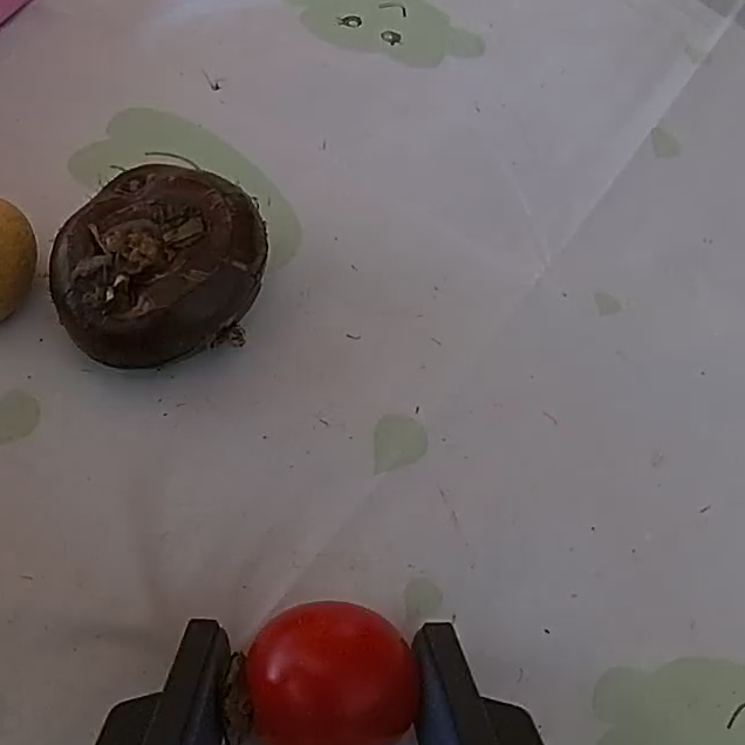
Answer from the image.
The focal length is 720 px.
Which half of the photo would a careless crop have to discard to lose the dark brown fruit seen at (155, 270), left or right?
left
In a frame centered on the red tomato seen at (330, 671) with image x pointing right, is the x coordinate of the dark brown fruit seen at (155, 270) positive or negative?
negative
